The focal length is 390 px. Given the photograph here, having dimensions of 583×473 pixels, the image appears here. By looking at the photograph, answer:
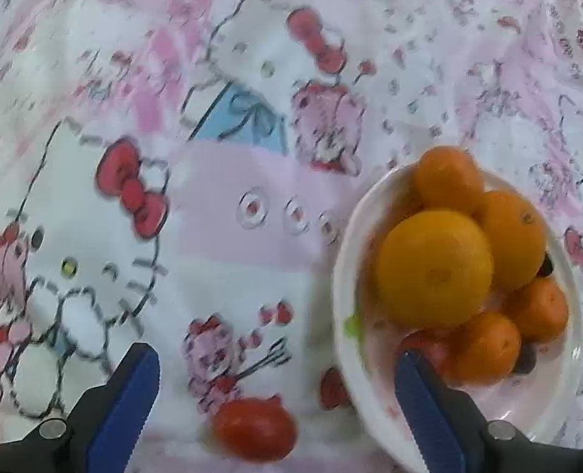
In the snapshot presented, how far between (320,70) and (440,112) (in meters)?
0.089

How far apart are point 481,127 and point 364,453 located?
237mm

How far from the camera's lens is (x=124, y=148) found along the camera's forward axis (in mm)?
168

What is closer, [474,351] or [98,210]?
[98,210]

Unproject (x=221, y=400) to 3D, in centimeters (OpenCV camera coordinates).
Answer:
(-3.2, 7.7, 16.8)

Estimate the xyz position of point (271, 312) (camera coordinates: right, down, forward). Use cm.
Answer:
(-0.9, 3.6, 18.3)

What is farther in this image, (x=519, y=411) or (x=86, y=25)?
(x=519, y=411)

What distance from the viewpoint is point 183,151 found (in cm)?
18.6

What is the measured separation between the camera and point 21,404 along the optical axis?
12.6 centimetres

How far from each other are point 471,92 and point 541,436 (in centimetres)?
24.8

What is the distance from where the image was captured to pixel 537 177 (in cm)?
26.4

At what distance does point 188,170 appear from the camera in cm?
18.4

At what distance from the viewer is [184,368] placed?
163 millimetres

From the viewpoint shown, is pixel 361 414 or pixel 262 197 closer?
pixel 361 414

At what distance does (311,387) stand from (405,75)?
207 mm

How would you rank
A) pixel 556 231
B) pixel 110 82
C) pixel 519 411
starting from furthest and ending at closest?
pixel 556 231 > pixel 519 411 > pixel 110 82

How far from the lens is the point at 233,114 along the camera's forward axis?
19.8 centimetres

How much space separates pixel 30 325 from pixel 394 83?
252 mm

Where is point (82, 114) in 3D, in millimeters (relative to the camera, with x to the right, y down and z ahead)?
(-99, -59, 159)

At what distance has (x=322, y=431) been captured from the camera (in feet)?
0.578

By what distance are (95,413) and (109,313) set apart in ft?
0.278

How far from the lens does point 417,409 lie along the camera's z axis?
9.4 centimetres

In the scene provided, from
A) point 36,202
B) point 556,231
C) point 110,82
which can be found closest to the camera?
point 36,202
